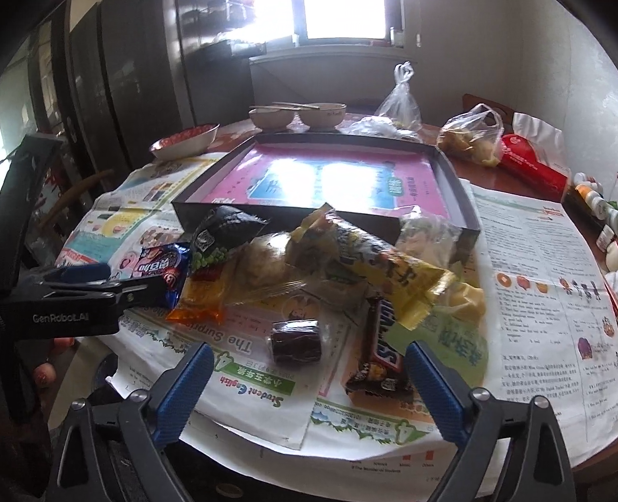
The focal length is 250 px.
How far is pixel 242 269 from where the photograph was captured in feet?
0.577

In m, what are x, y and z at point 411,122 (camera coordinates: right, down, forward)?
(0.228, -0.295, 0.471)

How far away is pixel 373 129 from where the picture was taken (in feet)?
1.363

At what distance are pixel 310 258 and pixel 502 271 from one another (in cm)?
18.9

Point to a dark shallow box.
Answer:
(466, 216)

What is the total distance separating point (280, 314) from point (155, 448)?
0.136 meters

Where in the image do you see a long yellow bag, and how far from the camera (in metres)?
(378,266), 0.132 metres

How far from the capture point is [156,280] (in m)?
0.147

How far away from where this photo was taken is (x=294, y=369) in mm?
140

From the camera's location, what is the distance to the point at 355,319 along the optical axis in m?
0.150

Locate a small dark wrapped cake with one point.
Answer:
(295, 340)

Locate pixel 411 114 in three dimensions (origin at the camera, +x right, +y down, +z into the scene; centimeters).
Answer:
(22.9, -31.5, 46.3)

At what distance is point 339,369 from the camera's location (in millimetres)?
139

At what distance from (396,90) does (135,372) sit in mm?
653

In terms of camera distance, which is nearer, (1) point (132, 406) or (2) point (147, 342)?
(1) point (132, 406)

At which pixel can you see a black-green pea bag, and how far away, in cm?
(221, 238), 16.9 cm

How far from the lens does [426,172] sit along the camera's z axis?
0.305 m

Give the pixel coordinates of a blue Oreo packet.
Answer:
(161, 270)

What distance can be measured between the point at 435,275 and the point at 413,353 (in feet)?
0.147

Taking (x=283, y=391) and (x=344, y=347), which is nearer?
(x=283, y=391)

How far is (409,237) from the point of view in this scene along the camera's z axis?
15.7 centimetres

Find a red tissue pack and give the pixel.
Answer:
(530, 161)

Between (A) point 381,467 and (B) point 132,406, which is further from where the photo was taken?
(A) point 381,467
